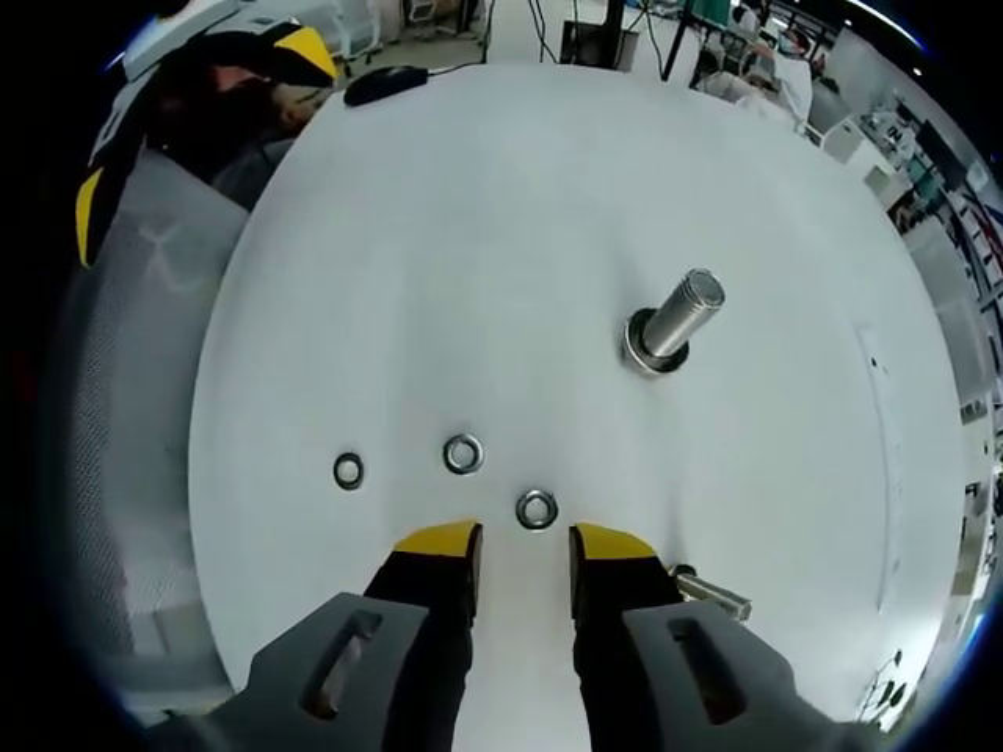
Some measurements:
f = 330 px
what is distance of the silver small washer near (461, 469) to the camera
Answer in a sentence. The camera is 14.8 centimetres from the silver small washer near (461, 469).
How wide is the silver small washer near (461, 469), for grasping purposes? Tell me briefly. 1.9 centimetres
